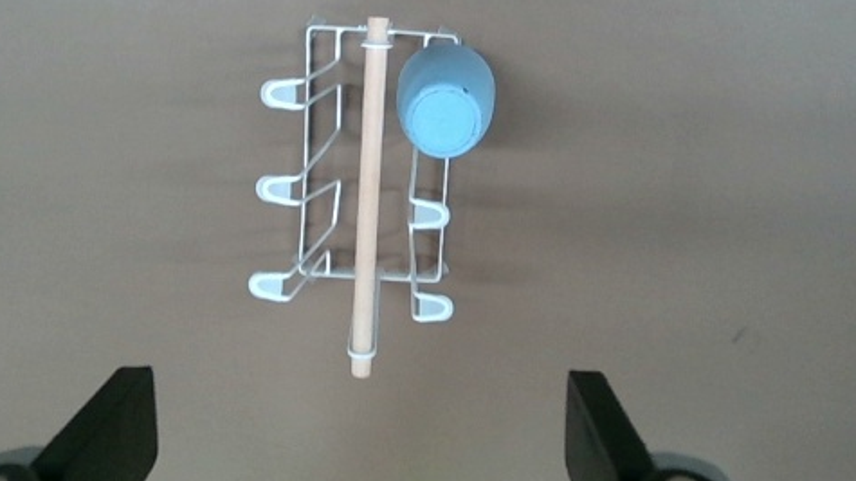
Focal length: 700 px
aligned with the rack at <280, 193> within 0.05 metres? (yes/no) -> No.
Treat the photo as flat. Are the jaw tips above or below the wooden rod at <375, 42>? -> Below.
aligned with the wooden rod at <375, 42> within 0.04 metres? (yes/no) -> No.
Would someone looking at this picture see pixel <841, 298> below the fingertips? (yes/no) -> No.
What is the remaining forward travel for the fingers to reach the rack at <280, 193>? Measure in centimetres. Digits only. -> 32.8
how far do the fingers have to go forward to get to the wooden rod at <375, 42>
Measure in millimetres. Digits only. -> 294
